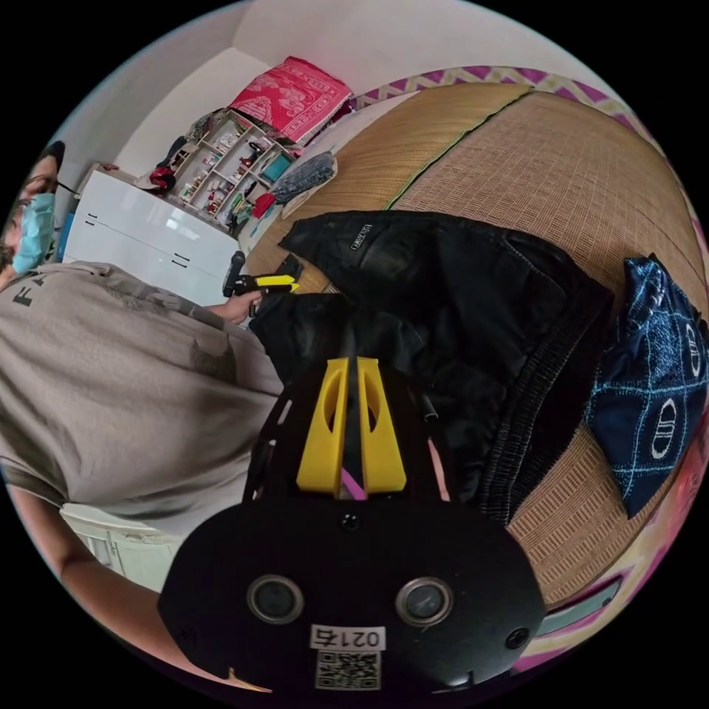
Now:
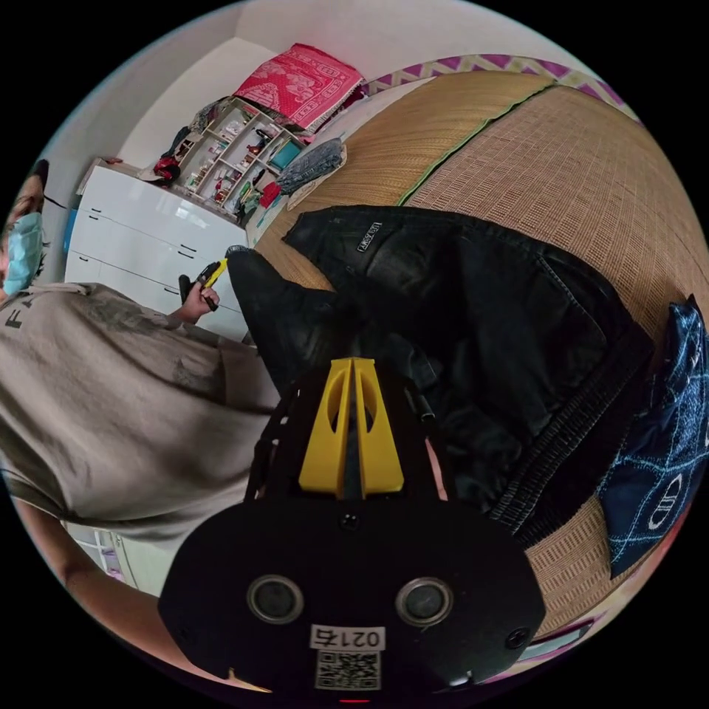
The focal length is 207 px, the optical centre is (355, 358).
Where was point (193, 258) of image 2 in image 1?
[186, 267]
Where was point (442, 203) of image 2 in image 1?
[422, 205]
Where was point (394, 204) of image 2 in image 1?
[381, 209]
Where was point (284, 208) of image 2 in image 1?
[279, 217]
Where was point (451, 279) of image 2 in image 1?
[432, 263]
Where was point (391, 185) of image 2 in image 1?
[379, 192]
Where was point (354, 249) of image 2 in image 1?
[348, 248]
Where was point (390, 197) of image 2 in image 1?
[378, 203]
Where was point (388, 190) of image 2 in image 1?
[377, 197]
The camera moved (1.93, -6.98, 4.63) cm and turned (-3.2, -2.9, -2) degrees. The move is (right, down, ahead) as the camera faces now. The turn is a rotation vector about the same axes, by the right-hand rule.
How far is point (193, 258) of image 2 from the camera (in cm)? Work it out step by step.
Same point in image 1: (186, 267)
Lens distortion: too large to triangulate
Depth by eye ≈ 160.5 cm
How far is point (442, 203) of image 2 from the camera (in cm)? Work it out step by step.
Same point in image 1: (422, 205)
Lens distortion: too large to triangulate
Depth by eye ≈ 34.8 cm
